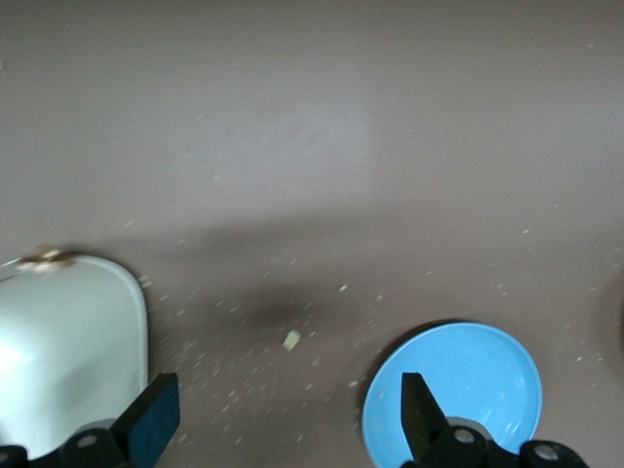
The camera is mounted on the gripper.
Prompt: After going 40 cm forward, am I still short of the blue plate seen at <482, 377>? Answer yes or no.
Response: No

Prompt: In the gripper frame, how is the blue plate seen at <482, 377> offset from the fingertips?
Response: 19.4 cm to the right / 11.4 cm down / 24.1 cm forward

